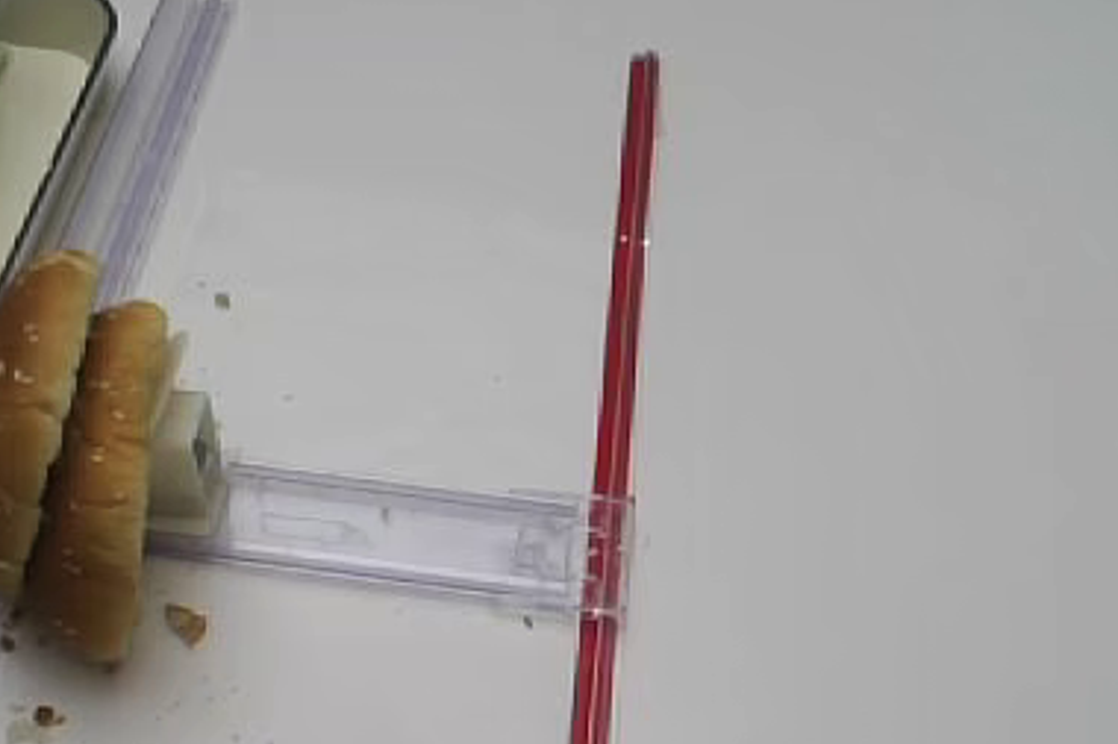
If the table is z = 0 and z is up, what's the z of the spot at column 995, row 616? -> Its height is 0 mm.
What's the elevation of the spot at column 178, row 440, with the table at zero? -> It's 43 mm up.
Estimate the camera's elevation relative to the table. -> The camera is at 334 mm.
